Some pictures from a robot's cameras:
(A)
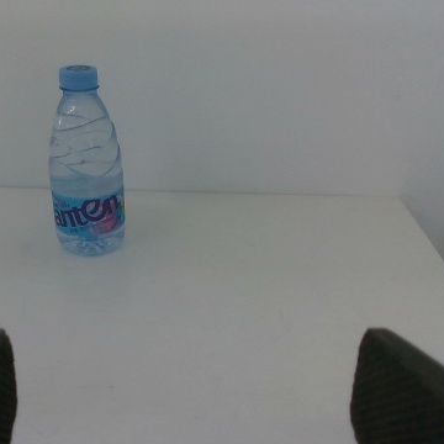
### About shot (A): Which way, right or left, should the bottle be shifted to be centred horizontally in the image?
right

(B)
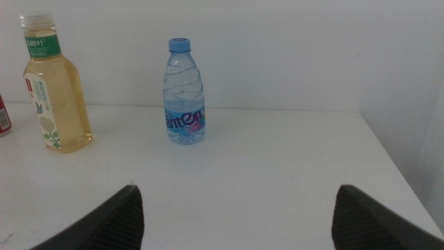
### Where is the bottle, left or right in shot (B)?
left

